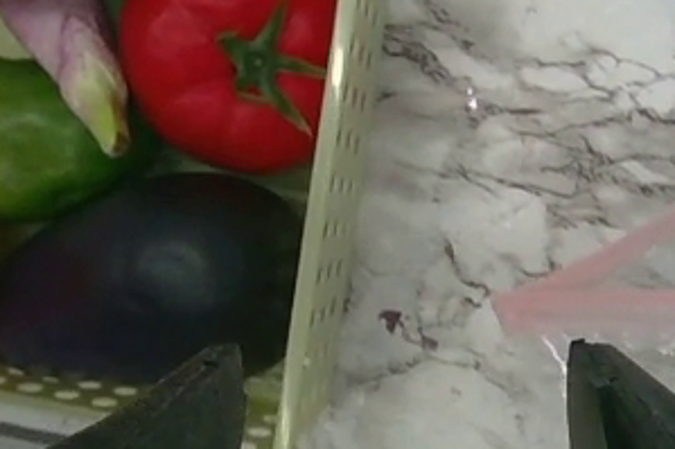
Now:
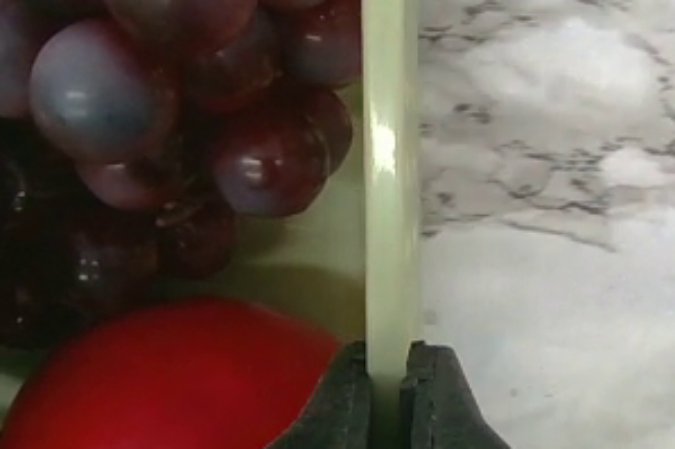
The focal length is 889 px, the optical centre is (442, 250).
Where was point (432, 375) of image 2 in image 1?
on the gripper
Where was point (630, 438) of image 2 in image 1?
out of view
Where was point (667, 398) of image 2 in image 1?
out of view
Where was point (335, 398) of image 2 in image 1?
on the gripper
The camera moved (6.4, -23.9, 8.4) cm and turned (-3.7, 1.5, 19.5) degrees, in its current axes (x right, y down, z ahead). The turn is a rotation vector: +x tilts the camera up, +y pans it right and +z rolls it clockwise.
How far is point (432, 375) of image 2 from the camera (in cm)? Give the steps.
Match in image 1: it moves with the camera, so can't triangulate
Depth by eye ≈ 12.5 cm
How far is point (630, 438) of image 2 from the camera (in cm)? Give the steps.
Match in image 1: out of view, so can't triangulate
Depth by eye ≈ 21.7 cm
